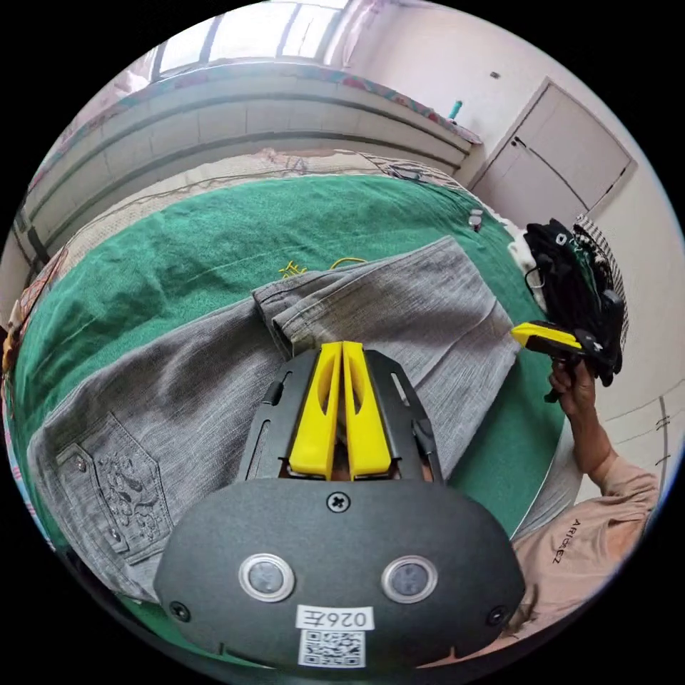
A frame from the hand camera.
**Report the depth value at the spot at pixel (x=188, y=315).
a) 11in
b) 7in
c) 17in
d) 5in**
b

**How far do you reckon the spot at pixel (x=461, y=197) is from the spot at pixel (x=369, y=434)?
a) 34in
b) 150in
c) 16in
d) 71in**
a

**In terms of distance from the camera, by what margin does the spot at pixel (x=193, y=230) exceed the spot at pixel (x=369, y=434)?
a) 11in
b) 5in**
b

